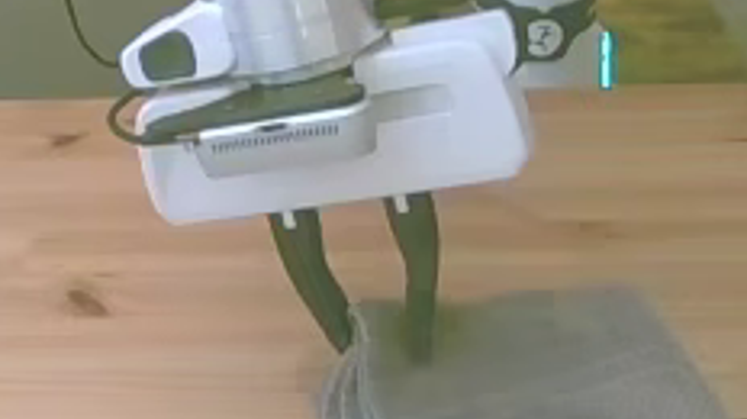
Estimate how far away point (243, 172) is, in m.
0.646
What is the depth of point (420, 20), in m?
0.605
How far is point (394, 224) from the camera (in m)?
0.645
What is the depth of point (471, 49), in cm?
59.0
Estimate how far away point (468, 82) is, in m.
0.596
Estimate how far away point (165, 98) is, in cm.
62.9
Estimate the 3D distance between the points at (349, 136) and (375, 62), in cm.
4.1
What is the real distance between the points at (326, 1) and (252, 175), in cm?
10.9
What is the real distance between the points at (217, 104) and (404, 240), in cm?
11.7
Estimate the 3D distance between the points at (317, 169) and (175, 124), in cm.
7.6
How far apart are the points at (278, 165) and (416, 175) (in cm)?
7.1
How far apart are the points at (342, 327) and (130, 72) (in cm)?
18.1
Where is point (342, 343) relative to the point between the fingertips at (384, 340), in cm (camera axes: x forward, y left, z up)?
-0.3, 2.3, -0.1
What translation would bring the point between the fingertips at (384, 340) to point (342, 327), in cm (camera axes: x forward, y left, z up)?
0.1, 2.3, 0.7
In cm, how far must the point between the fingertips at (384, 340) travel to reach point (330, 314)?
3.5
